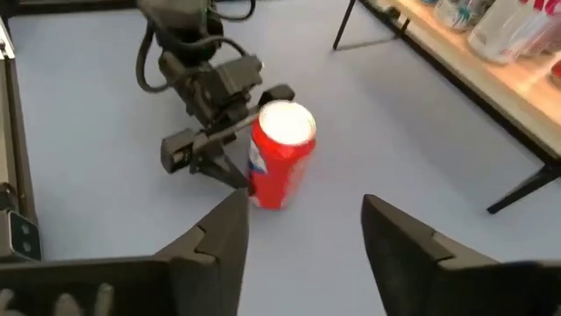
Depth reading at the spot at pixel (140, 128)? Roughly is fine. Approx. 38 centimeters.
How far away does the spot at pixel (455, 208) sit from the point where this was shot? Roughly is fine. Approx. 40 centimeters.
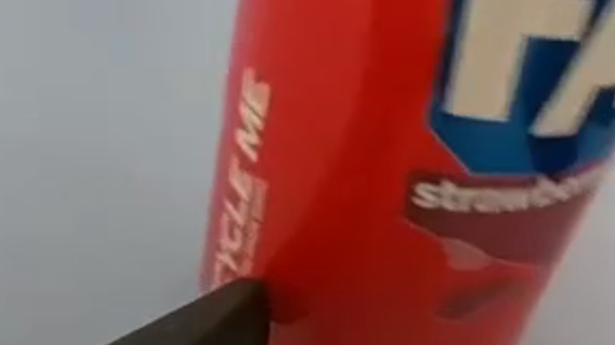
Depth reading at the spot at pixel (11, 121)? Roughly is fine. Approx. 20 centimeters.
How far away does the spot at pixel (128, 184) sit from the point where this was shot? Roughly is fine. Approx. 19 centimeters.
